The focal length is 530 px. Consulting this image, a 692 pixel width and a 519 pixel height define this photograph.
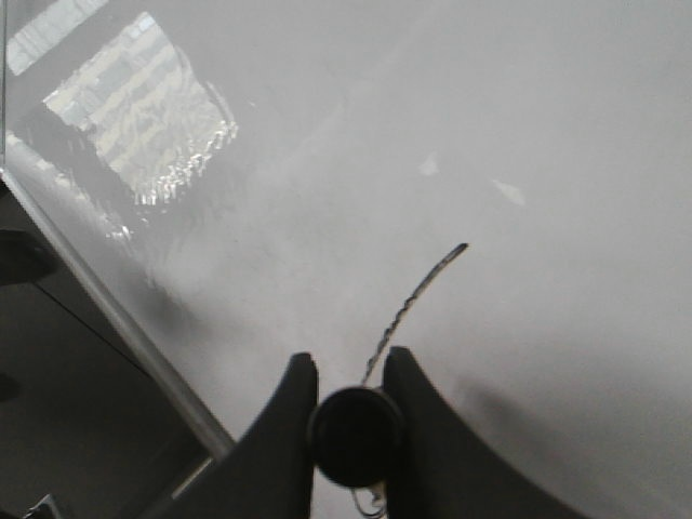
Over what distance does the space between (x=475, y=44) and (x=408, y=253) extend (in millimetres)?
75

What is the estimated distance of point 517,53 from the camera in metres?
0.16

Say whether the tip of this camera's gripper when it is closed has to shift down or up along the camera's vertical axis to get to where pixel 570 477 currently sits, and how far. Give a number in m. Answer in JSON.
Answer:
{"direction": "down", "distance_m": 0.038}

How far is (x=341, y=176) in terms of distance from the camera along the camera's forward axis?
8.71 inches

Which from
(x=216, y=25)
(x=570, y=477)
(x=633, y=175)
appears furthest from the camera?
(x=216, y=25)

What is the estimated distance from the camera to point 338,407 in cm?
8.5

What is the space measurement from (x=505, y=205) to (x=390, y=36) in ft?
0.26

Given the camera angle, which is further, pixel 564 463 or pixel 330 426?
pixel 564 463

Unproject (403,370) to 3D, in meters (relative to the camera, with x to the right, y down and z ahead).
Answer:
(0.010, 0.023, 0.101)

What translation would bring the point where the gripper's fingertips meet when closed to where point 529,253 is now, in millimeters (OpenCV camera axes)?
(55, -30, 48)

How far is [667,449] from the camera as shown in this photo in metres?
0.14

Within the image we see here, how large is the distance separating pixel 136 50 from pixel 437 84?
25.0cm

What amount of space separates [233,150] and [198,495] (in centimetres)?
23.2

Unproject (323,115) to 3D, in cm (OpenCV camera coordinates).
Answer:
(-1.1, -5.7, 22.6)

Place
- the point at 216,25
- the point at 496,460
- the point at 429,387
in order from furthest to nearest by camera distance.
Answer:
the point at 216,25, the point at 429,387, the point at 496,460

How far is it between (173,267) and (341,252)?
0.16 m

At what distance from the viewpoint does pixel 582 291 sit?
154mm

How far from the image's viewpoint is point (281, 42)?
24.1 cm

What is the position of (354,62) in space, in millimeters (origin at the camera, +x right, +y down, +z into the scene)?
(1, -74, 211)

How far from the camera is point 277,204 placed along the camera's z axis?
25.4cm

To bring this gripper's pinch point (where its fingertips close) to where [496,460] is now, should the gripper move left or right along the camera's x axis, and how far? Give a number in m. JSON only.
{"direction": "right", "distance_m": 0.019}

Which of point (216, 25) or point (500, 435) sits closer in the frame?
point (500, 435)

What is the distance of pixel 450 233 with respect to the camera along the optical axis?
18.6 centimetres

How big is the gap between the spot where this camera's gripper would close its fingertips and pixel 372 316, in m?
0.10

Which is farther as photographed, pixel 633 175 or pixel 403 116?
pixel 403 116

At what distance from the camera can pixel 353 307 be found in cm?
22.1

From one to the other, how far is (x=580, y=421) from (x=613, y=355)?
0.02 metres
